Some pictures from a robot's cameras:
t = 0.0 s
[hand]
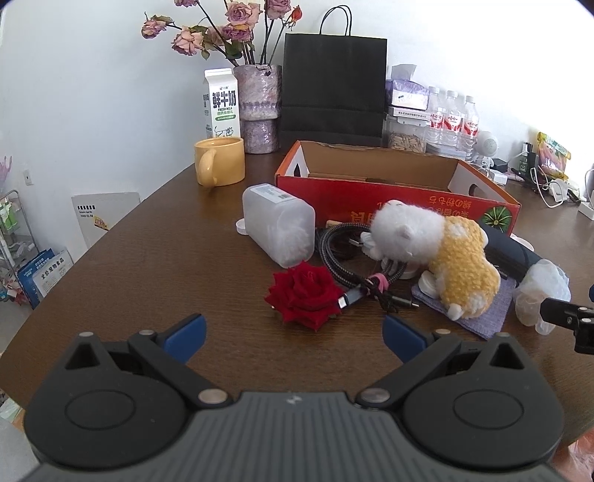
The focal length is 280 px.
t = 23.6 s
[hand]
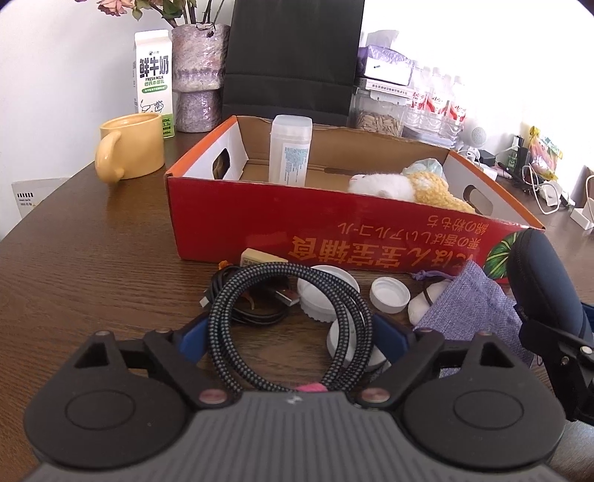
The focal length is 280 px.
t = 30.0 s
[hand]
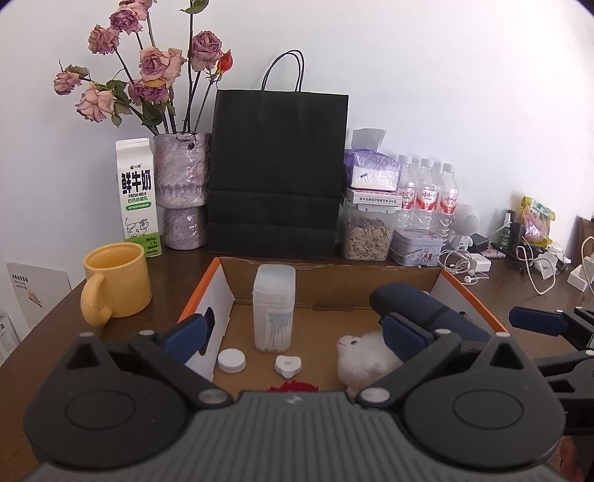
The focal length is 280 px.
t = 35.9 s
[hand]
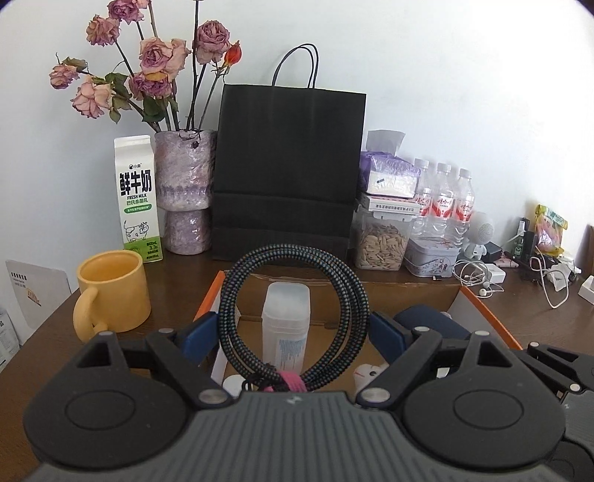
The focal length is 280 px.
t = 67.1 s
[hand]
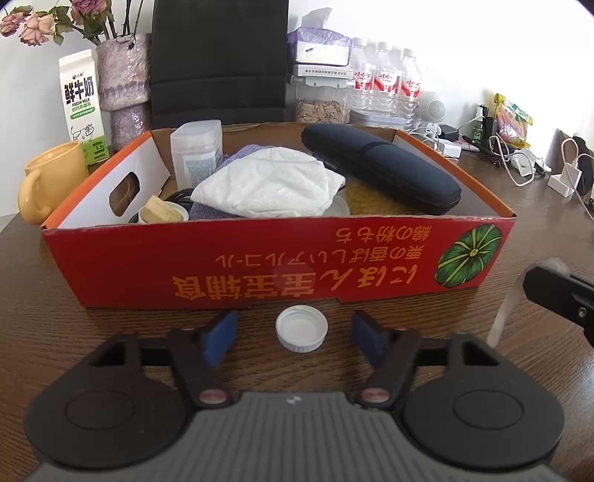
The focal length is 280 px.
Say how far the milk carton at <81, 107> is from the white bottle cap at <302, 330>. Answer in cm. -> 53.1 centimetres
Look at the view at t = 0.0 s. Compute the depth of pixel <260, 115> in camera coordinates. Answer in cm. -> 63.7 centimetres
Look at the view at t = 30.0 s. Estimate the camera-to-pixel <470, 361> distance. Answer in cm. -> 7.6 centimetres
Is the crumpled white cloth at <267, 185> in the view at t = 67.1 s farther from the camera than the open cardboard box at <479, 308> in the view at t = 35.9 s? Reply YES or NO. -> NO
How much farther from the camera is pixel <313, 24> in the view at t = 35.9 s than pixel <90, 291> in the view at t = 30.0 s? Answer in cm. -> 19.0 centimetres
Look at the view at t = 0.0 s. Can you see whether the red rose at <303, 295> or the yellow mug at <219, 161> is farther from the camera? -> the yellow mug
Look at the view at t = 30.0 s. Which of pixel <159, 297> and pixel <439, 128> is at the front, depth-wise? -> pixel <159, 297>
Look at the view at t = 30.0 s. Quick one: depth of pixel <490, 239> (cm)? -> 68.0 centimetres
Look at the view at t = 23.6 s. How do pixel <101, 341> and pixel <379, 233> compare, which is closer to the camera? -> pixel <101, 341>
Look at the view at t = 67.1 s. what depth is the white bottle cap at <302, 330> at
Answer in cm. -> 15.6 centimetres
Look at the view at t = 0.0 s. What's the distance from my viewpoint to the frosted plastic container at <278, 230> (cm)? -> 26.0 centimetres
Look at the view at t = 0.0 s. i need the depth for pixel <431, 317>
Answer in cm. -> 22.2 centimetres
